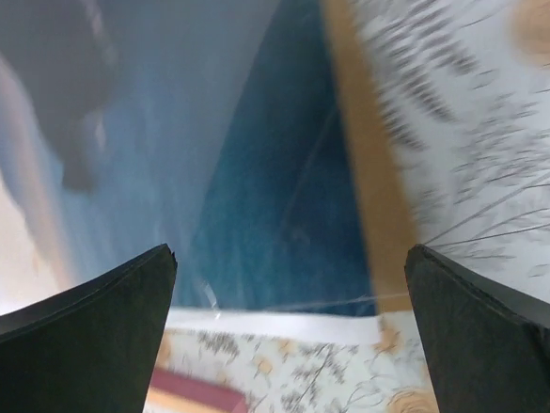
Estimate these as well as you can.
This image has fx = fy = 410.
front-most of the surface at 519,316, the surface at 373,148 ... the surface at 519,316
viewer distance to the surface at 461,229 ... 19.0 cm
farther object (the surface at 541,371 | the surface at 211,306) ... the surface at 211,306
